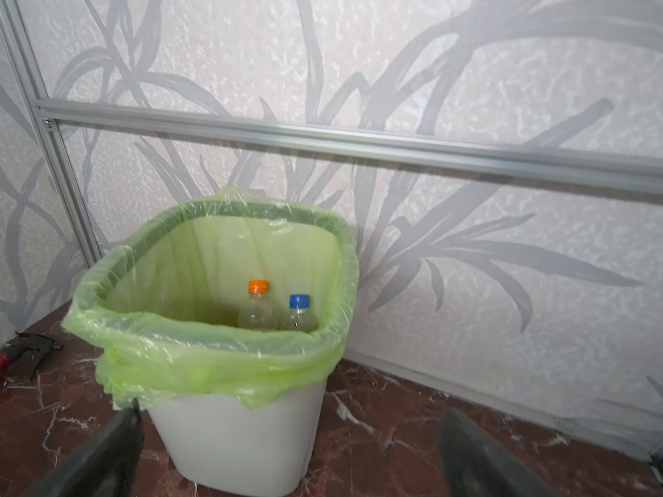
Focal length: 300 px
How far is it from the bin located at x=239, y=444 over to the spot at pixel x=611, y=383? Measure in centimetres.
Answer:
The distance is about 56.4 centimetres.
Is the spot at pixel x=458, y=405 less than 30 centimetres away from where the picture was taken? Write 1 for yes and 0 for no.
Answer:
0
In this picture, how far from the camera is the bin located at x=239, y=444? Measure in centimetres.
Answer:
Its depth is about 30.1 centimetres.
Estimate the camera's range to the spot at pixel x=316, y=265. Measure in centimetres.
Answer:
That's 43.3 centimetres.
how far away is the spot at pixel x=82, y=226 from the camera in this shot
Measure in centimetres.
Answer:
Somewhere near 67.4 centimetres.
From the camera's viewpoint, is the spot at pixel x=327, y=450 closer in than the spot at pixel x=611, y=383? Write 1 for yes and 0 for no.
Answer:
1
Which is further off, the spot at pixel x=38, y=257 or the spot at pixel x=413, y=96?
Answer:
That would be the spot at pixel x=38, y=257.
